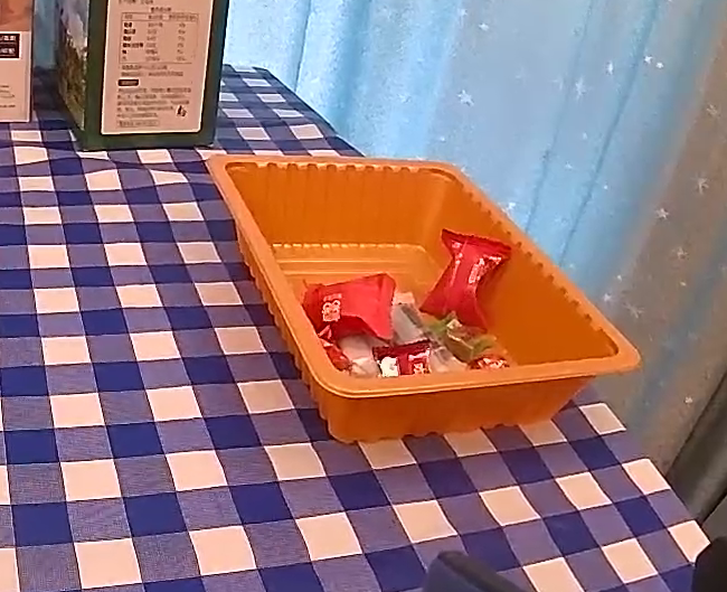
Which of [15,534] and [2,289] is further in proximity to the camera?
[2,289]

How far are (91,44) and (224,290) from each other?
10.22 inches

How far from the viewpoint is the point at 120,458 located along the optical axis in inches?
16.30

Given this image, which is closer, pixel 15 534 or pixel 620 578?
pixel 15 534

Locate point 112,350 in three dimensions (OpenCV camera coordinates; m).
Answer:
(-0.151, 0.033, 0.486)

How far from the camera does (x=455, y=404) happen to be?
18.43 inches

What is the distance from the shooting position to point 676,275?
4.414ft

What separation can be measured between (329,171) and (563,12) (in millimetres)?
578

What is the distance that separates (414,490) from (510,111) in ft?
2.545

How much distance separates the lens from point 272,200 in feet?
2.029

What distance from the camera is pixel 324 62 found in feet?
3.577

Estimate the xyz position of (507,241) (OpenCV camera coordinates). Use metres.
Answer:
(0.106, -0.040, 0.602)

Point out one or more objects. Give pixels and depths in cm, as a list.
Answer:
- orange plastic tray (578,365): 46.9 cm
- green carton (148,24): 66.8 cm

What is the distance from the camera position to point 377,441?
1.551 feet

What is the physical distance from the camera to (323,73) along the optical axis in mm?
1099

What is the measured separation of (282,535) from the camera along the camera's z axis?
39.8cm

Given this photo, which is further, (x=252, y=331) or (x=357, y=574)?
(x=252, y=331)

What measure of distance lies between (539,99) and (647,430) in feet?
2.180
